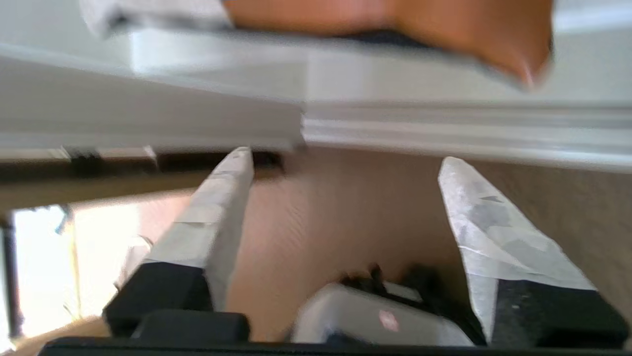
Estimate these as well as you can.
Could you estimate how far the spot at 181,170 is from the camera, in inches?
29.7
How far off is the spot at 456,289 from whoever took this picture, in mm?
765
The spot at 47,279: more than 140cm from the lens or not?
yes
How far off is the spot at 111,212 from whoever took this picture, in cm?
192.8
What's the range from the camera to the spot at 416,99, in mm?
674
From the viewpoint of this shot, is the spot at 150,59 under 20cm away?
no
